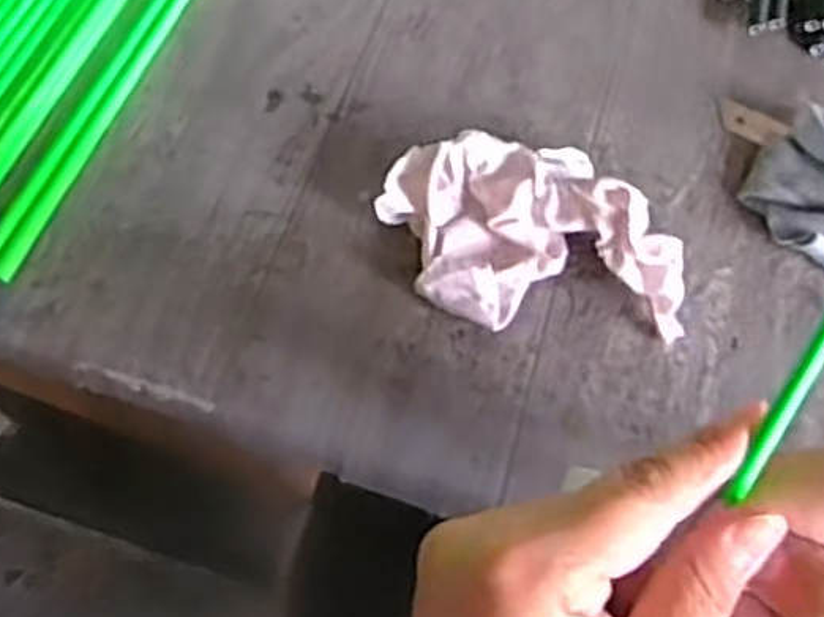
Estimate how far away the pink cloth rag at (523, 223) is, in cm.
42.3
